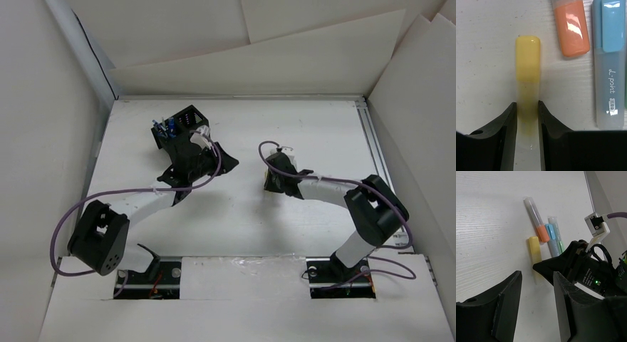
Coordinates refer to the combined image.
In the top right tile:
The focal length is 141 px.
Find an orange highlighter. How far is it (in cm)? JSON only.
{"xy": [572, 28], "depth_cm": 11.2}
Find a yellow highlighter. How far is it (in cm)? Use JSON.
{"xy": [527, 60], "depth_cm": 12.4}
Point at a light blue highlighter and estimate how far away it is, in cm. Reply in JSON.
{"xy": [609, 71], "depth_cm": 11.7}
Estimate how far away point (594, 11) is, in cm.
11.3
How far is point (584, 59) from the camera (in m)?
0.132
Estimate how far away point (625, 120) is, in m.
0.137
